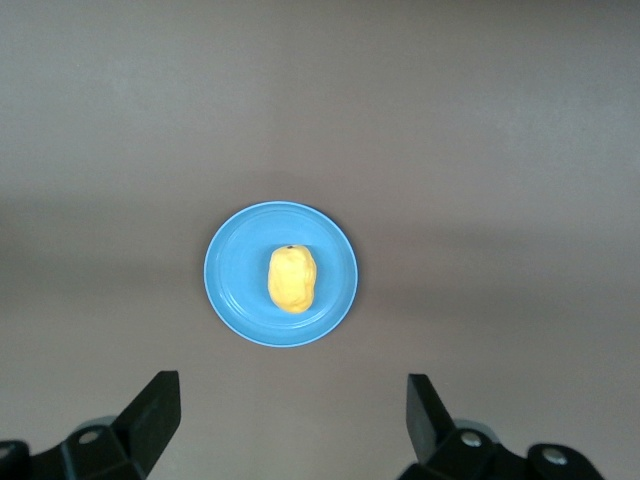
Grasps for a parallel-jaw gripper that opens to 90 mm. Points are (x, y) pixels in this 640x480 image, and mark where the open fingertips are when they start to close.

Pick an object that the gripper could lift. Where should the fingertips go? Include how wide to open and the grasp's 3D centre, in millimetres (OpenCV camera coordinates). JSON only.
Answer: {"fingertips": [[262, 274], [322, 279]], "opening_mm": 78, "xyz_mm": [-38, 46, 500]}

